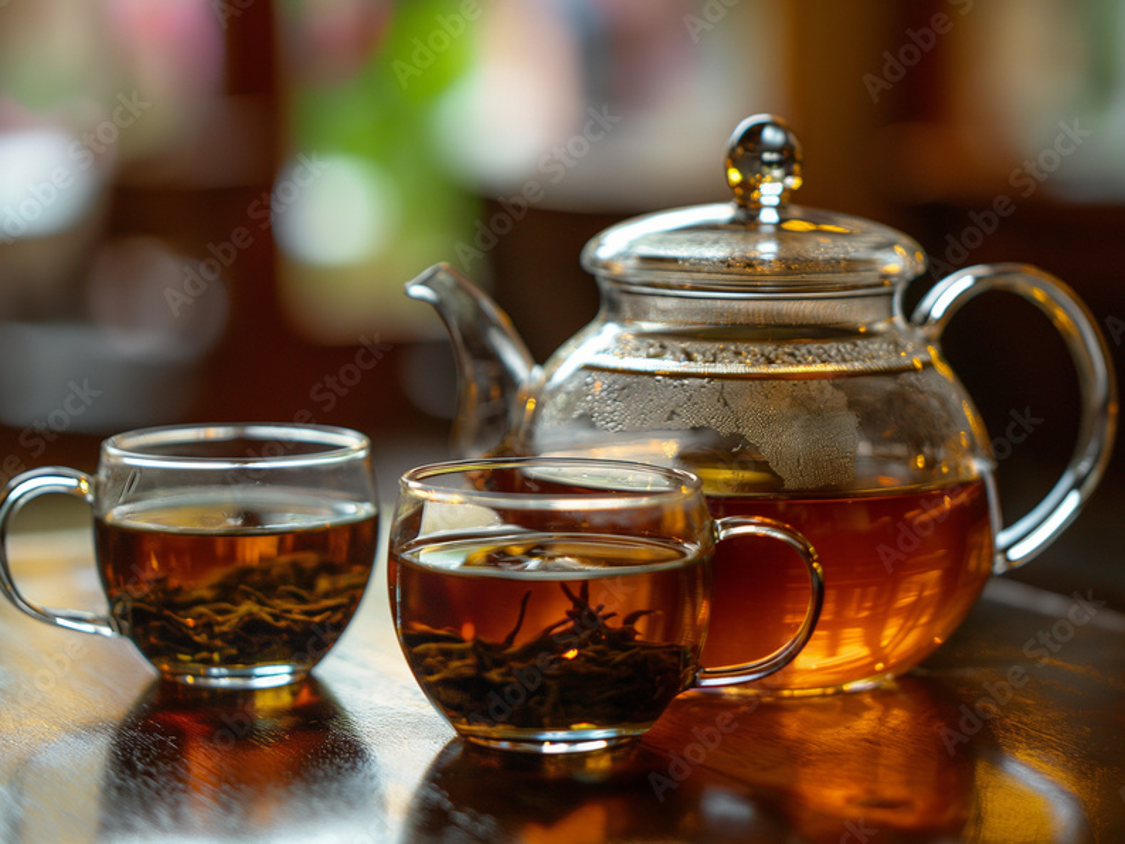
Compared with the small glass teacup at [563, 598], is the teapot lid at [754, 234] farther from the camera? Yes.
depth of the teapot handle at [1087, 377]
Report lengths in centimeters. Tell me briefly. The depth is 60.6 centimeters.
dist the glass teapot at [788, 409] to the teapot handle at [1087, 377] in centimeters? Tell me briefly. Approximately 9.3 centimeters.
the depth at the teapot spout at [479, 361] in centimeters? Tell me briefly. Around 62.6 centimeters.
